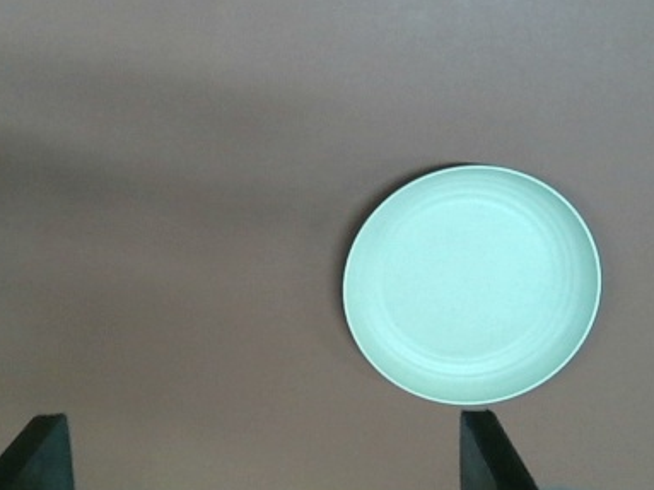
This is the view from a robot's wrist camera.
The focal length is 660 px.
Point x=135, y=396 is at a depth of 0.661m.
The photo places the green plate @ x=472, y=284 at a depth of 0.606m.
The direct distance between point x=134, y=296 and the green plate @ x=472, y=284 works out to 0.314m.
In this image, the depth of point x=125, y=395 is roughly 0.660m.
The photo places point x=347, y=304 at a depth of 0.600m.
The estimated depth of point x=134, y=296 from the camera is 0.626m.
